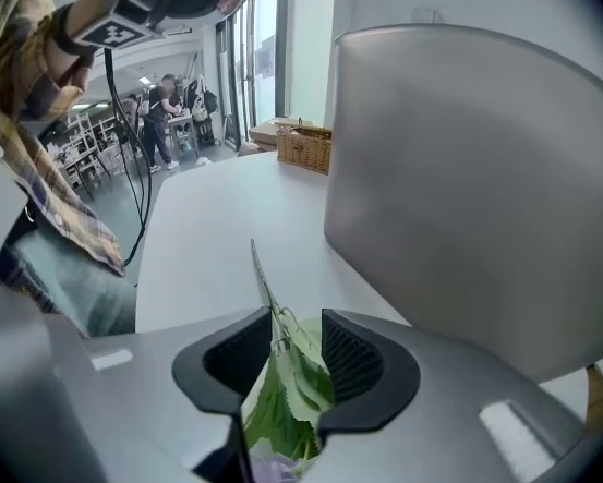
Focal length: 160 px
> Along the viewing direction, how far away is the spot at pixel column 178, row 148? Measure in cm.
I'd estimate 228 centimeters.
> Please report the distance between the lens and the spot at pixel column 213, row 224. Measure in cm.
Close to 28 centimeters.
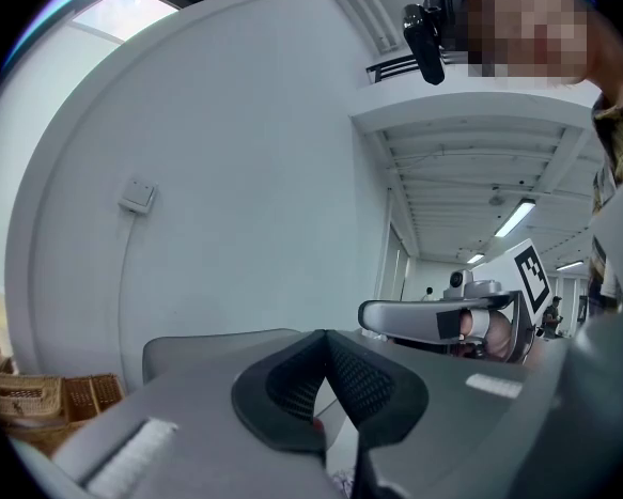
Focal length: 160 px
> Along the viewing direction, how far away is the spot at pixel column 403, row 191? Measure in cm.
I'd estimate 206 centimeters.
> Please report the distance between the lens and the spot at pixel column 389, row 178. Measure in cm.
Close to 171 centimeters.
